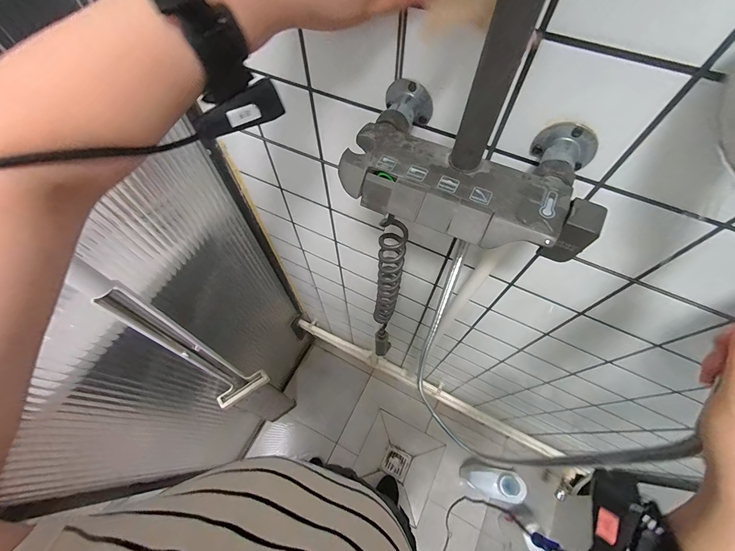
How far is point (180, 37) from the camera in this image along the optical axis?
0.194m

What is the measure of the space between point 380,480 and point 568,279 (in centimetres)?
109.9

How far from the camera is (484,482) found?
1.023 m

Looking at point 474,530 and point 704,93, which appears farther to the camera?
point 474,530

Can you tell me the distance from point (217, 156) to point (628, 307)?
0.635 metres

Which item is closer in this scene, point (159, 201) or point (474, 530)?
point (159, 201)

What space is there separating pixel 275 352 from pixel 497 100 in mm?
1068

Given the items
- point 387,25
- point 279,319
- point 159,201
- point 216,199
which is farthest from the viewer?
point 279,319

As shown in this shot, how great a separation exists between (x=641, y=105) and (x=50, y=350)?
78.9cm

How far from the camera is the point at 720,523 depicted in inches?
7.80

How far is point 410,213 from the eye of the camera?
0.828 ft

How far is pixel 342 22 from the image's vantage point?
23.1cm

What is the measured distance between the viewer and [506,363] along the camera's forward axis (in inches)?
26.99

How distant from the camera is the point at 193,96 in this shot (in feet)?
0.733

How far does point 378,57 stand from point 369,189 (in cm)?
12.8

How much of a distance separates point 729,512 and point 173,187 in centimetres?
72.5

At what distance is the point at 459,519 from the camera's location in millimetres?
1134

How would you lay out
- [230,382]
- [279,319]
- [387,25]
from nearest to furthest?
[387,25] < [230,382] < [279,319]

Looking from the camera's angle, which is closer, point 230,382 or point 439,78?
point 439,78

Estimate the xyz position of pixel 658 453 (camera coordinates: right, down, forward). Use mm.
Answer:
(254, 155, 279)

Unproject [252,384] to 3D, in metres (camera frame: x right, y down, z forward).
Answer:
(-0.315, 0.298, 0.875)

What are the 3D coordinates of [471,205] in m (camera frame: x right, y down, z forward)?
(0.077, -0.053, 0.238)

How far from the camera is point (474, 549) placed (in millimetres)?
1076
